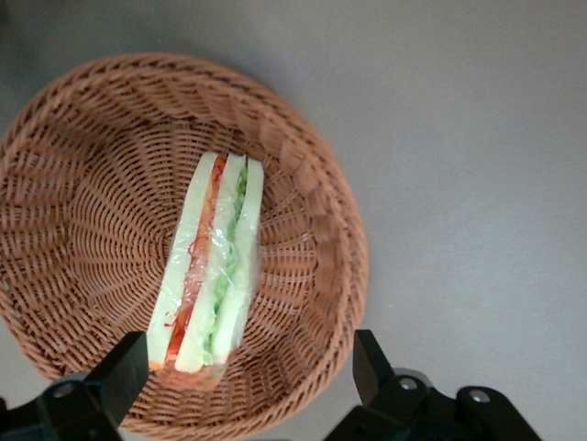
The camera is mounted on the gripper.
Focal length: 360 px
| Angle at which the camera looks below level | 77° |
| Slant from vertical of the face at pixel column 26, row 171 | 31° |
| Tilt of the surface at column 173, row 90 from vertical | 29° |
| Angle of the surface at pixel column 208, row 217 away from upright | 43° |
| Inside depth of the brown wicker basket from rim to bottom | 44 mm |
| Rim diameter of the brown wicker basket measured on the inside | 269 mm |
